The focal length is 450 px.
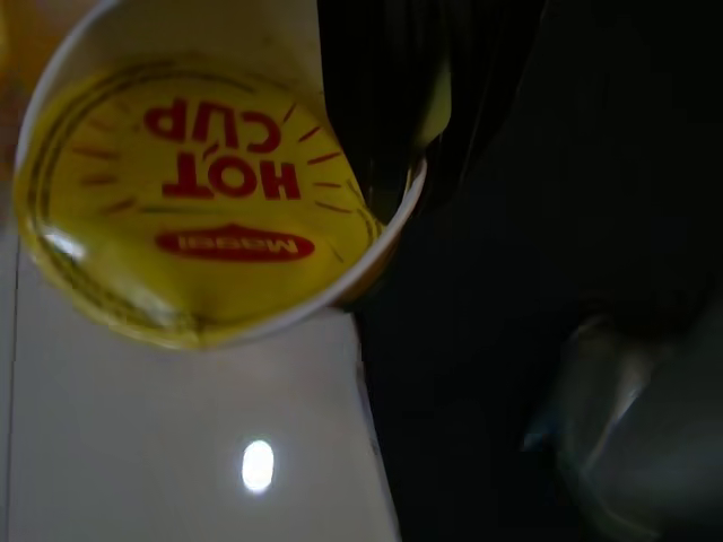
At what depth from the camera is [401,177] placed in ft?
0.258

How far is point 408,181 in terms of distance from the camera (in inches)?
3.11

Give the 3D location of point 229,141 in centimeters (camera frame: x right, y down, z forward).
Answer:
(-3.3, -3.4, 11.3)

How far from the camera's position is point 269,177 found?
0.113m

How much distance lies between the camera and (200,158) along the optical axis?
10.8 cm

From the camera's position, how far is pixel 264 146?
116mm

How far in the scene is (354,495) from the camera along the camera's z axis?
1.929 ft

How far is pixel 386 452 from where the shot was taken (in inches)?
22.38

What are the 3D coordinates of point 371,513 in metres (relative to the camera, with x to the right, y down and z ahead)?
(0.011, 0.302, 0.575)

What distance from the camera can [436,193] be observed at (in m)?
0.084

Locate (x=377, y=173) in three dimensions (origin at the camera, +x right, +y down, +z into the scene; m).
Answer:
(0.003, -0.018, 0.079)

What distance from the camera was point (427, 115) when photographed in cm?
6.7

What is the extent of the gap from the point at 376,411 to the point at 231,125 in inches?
20.22
